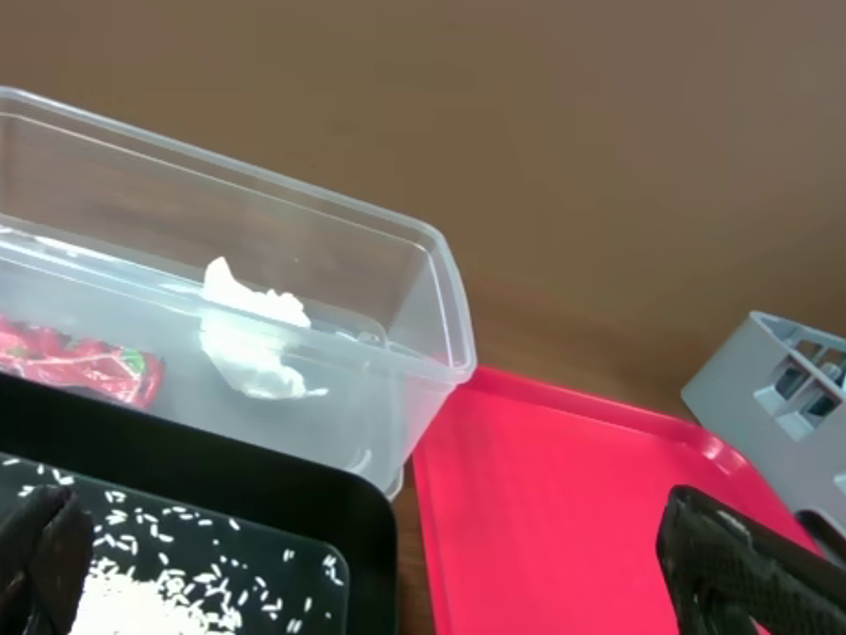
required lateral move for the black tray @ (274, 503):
left
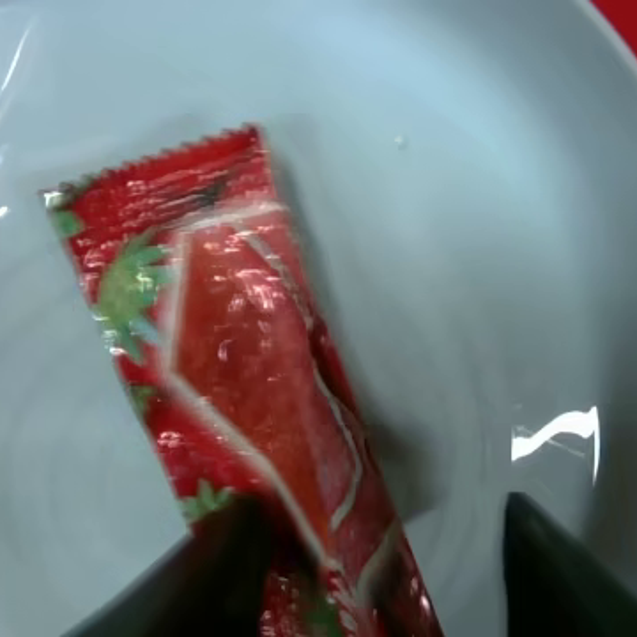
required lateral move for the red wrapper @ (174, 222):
left
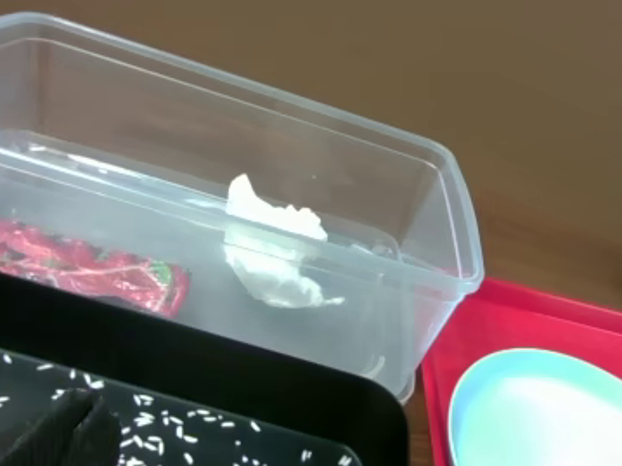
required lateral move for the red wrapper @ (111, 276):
left
